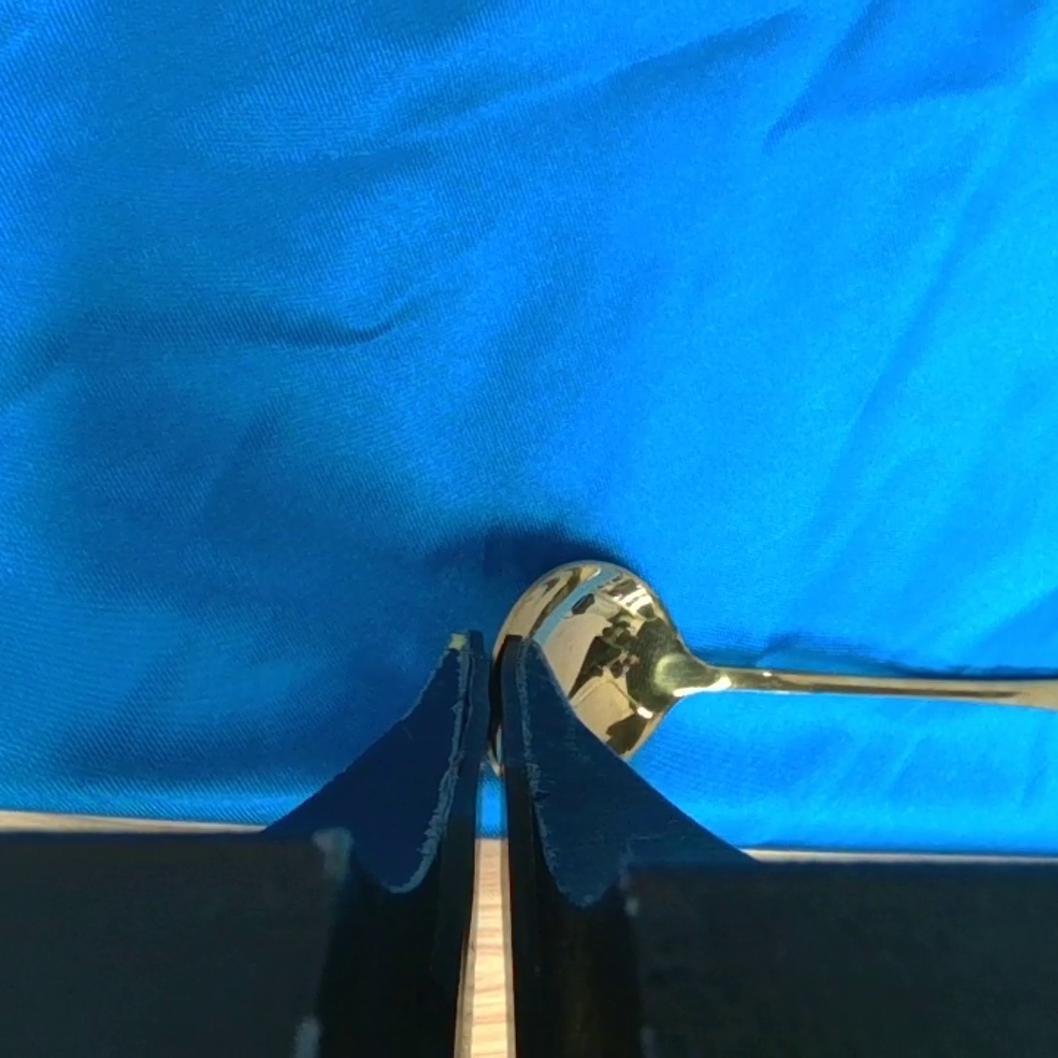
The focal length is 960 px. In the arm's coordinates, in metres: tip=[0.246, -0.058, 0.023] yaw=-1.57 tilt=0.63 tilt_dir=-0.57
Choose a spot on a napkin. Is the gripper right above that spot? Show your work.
Napkin: at (207, 332)
Where the gripper would land: (460, 617)
Gap right in the picture ≈ -0.038 m
Gap up in the picture ≈ 0.050 m
Picture right, in the arm's axes = (cos(yaw), sin(yaw)) = (cos(-1.57), sin(-1.57)) = (0.001, -1.000)
Picture up, in the arm's axes = (-sin(yaw), cos(yaw)) = (1.000, 0.001)
Move = gap right × picture right + gap up × picture up = -0.038 × (0.001, -1.000) + 0.050 × (1.000, 0.001) = (0.050, 0.038) m
New position = tip + move = (0.246, -0.058) + (0.050, 0.038) = (0.296, -0.020) m
Length of the move = √(0.050² + 0.038²) = 0.063 m
Lined up (within 0.02 m)? 0.063 ≥ 0.02, so no
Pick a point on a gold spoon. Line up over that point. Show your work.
Gold spoon: at (836, 685)
Where the gripper would land: (460, 617)
Gap right in the picture ≈ 0.084 m
Gap up in the picture ≈ -0.030 m
Picture right, in the arm's axes = (cos(yaw), sin(yaw)) = (cos(-1.57), sin(-1.57)) = (0.001, -1.000)
Picture up, in the arm's axes = (-sin(yaw), cos(yaw)) = (1.000, 0.001)
Move = gap right × picture right + gap up × picture up = 0.084 × (0.001, -1.000) + (-0.030) × (1.000, 0.001) = (-0.030, -0.084) m
New position = tip + move = (0.246, -0.058) + (-0.030, -0.084) = (0.216, -0.142) m
Length of the move = √((-0.030)² + (-0.084)²) = 0.089 m
Already lined up (within 0.02 m)? 0.089 ≥ 0.02, so no
